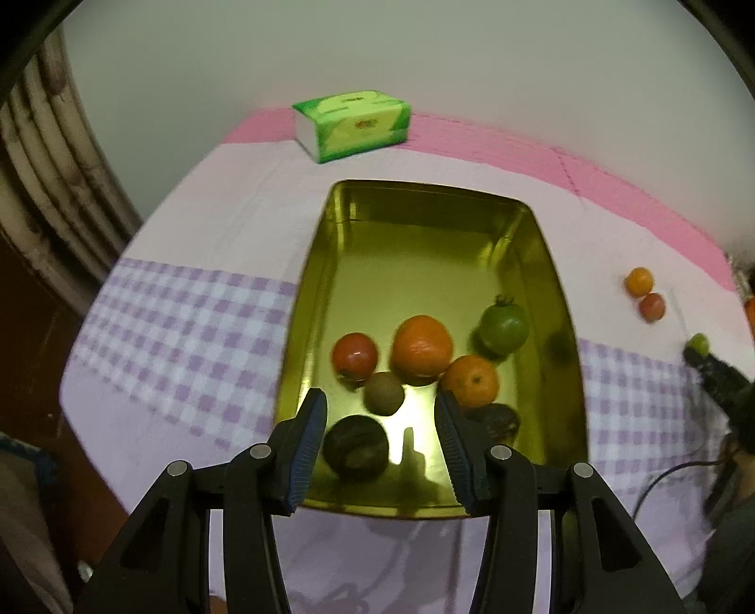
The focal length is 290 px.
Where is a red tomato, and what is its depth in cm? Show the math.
Location: (355, 353)
Opposite edges: (336, 375), (372, 340)
Apparent span = sqrt((372 - 336)^2 + (375 - 340)^2) = 50 px
Physical span ≈ 3.0 cm
Distance = focal length * physical span / apparent span = 290 * 3.0 / 50 = 17.4 cm
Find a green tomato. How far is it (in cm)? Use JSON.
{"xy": [504, 327], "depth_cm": 18.2}
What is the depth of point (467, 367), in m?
0.17
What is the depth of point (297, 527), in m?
0.14
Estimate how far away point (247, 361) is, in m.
0.19
